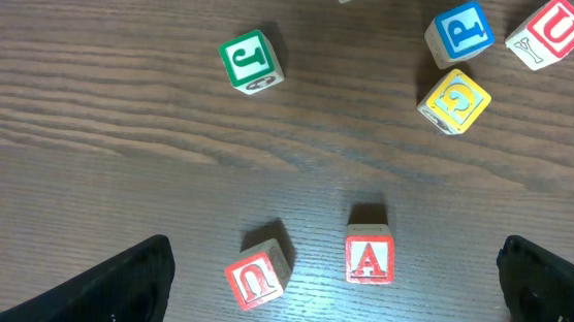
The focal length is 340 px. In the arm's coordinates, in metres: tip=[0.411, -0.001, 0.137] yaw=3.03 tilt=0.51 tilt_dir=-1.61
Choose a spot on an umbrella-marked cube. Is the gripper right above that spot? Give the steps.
Umbrella-marked cube: pixel (459, 34)
Going straight down, the gripper lands at: (339, 194)
Error right in the image: about 0.074 m
Error up in the image: about 0.104 m
Image right, in the arm's axes = (cos(yaw), sin(yaw)) = (cos(3.03), sin(3.03)) = (-0.994, 0.111)
Image up, in the arm's axes = (-sin(yaw), cos(yaw)) = (-0.111, -0.994)
Move = error right * image right + error up * image up = 0.074 * (-0.994, 0.111) + 0.104 * (-0.111, -0.994) = (-0.085, -0.095) m
Goal = tip + move = (0.411, -0.001) + (-0.085, -0.095) = (0.326, -0.096) m
Distance to move = sqrt((-0.085)^2 + (-0.095)^2) = 0.127 m
Lined up (within 0.02 m)? 0.127 >= 0.02, so no
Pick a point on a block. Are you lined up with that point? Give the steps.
Block: pixel (455, 103)
Going straight down, the gripper lands at: (339, 194)
Error right in the image: about 0.072 m
Error up in the image: about 0.060 m
Image right, in the arm's axes = (cos(yaw), sin(yaw)) = (cos(3.03), sin(3.03)) = (-0.994, 0.111)
Image up, in the arm's axes = (-sin(yaw), cos(yaw)) = (-0.111, -0.994)
Move = error right * image right + error up * image up = 0.072 * (-0.994, 0.111) + 0.060 * (-0.111, -0.994) = (-0.078, -0.052) m
Goal = tip + move = (0.411, -0.001) + (-0.078, -0.052) = (0.333, -0.053) m
Distance to move = sqrt((-0.078)^2 + (-0.052)^2) = 0.094 m
Lined up (within 0.02 m)? 0.094 >= 0.02, so no
